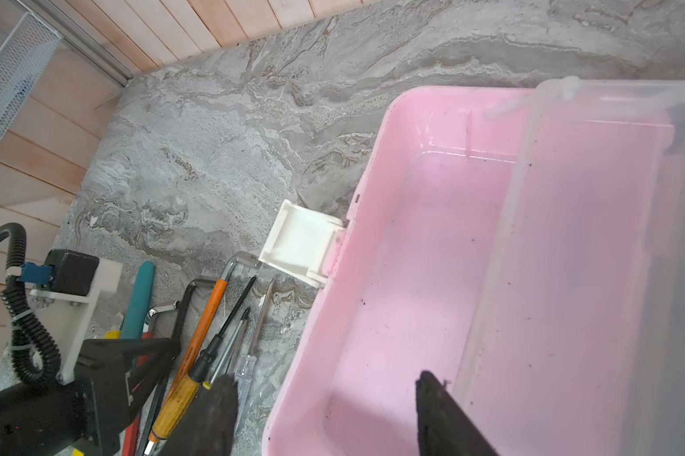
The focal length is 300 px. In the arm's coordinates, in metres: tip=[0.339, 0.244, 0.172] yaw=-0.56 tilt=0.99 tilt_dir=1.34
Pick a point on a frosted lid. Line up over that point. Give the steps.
Frosted lid: pixel (609, 385)
Spot straight below the gripper: (408, 379)
Gap right in the picture: about 0.117 m
Gap up in the picture: about -0.002 m
Picture right, in the arm's axes = (cos(yaw), sin(yaw)) = (cos(-0.56), sin(-0.56)) = (0.847, -0.531)
Picture up, in the arm's axes = (-sin(yaw), cos(yaw)) = (0.531, 0.847)
Move = gap right * picture right + gap up * picture up = 0.117 * (0.847, -0.531) + (-0.002) * (0.531, 0.847) = (0.098, -0.064) m
New position = tip + move = (0.339, 0.244) + (0.098, -0.064) = (0.437, 0.180) m
Distance to move = sqrt(0.098^2 + (-0.064)^2) = 0.117 m
Lined up to begin with (within 0.02 m)? 0.117 >= 0.02, so no
